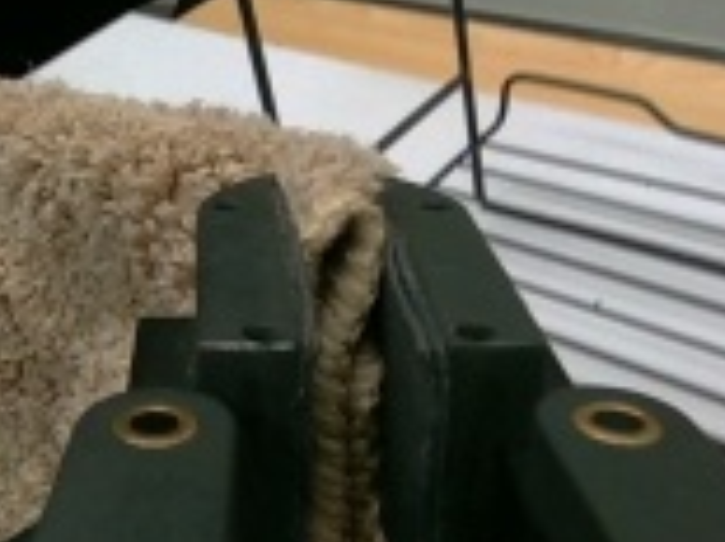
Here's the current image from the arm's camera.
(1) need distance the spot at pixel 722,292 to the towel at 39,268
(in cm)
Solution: 28.3 cm
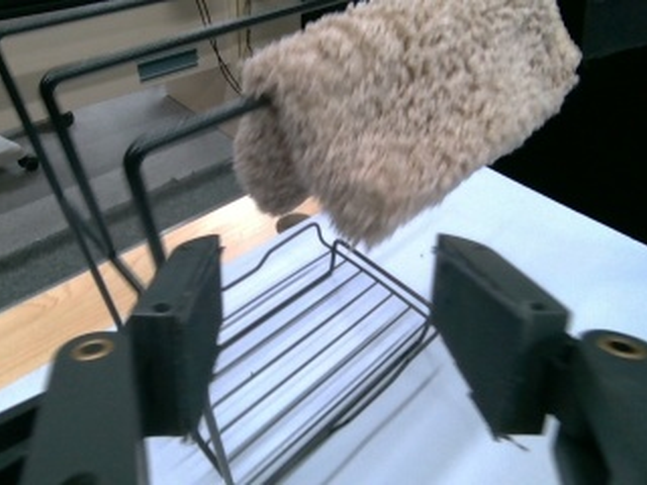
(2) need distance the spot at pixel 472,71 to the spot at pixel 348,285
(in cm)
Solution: 29.7 cm
